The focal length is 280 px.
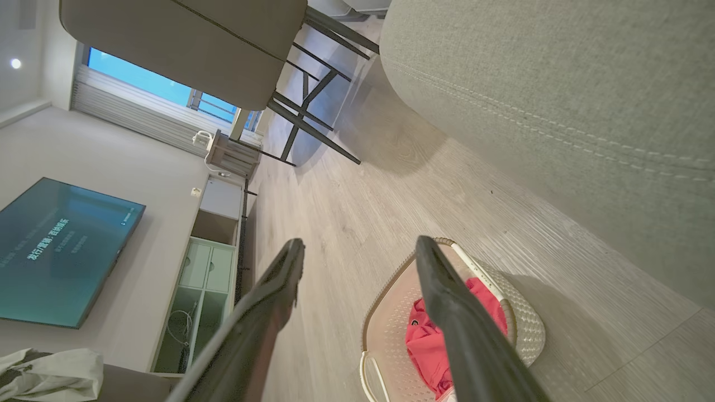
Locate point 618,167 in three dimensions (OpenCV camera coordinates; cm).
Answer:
(14.6, -1.8, 14.7)

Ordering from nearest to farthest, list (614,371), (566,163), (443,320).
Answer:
(443,320), (566,163), (614,371)

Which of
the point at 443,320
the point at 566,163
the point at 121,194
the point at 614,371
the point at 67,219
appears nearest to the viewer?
the point at 443,320

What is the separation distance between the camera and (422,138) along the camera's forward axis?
0.818 metres

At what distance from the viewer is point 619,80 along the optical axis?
13.9cm

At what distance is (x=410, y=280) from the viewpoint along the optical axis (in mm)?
525

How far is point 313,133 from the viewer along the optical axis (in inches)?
41.28

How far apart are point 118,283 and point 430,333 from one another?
6.952 ft

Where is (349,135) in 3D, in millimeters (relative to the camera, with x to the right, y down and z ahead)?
(-27, -297, 1271)

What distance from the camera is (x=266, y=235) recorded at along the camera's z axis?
2.022 meters

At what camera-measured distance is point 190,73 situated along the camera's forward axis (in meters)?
0.785

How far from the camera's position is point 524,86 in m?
0.191

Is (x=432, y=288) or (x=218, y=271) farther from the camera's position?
(x=218, y=271)

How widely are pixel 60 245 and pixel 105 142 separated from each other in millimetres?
1650

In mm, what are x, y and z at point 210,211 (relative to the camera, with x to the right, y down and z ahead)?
(-1189, 100, 2228)

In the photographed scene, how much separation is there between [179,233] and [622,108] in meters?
2.763

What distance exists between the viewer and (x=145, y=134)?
3.203 meters

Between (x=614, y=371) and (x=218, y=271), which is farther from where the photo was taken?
(x=218, y=271)

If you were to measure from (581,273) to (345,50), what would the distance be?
168.4 cm

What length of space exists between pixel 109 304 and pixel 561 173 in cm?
227.5

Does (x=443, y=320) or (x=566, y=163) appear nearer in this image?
(x=443, y=320)

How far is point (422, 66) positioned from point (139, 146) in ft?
12.198

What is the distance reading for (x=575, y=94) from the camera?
6.31 inches
